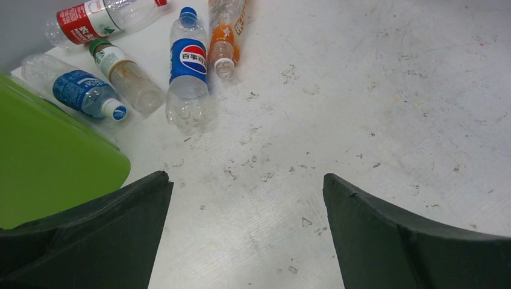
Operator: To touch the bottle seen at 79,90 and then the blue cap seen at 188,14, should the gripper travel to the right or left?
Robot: Right.
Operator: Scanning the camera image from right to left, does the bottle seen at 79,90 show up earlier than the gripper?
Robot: No.
